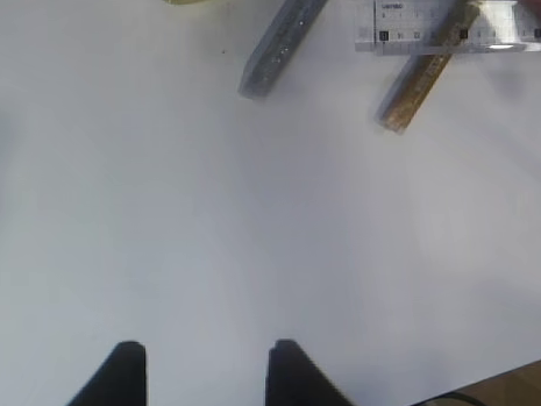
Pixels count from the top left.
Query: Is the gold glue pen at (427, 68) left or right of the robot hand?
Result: right
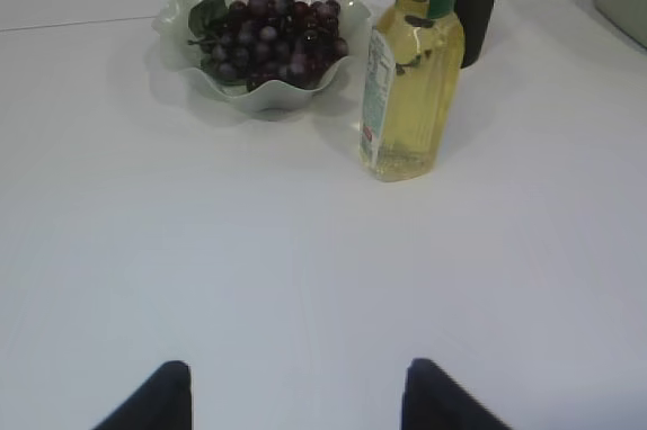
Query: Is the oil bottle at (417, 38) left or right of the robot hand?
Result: right
